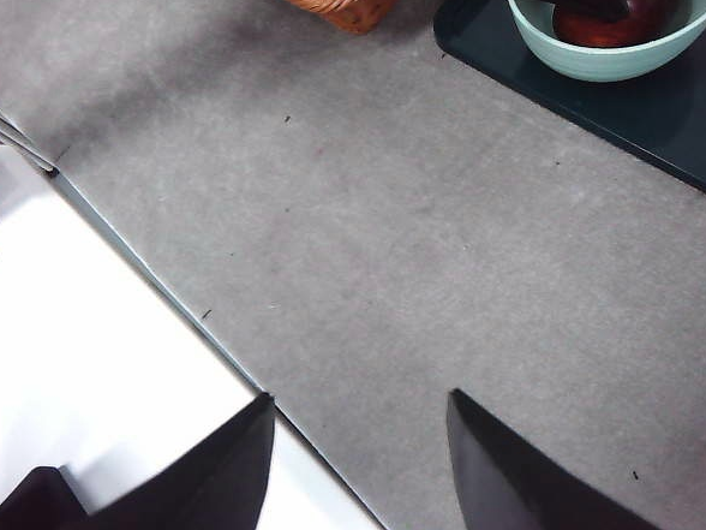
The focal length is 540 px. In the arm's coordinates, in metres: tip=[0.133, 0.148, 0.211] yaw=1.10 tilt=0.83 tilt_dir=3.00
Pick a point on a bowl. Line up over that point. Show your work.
Bowl: pixel (600, 59)
Spot straight below the gripper: (476, 471)
Error right in the image ≈ 0.088 m
Error up in the image ≈ 0.202 m
Image right, in the arm's axes = (cos(yaw), sin(yaw)) = (cos(1.10), sin(1.10)) = (0.454, 0.891)
Image up, in the arm's axes = (-sin(yaw), cos(yaw)) = (-0.891, 0.454)
Move = error right × image right + error up × image up = 0.088 × (0.454, 0.891) + 0.202 × (-0.891, 0.454) = (-0.140, 0.170) m
New position = tip + move = (0.133, 0.148) + (-0.140, 0.170) = (-0.007, 0.318) m
Length of the move = √((-0.140)² + 0.170²) = 0.220 m
Lined up to begin with (within 0.02 m)? 0.220 ≥ 0.02, so no
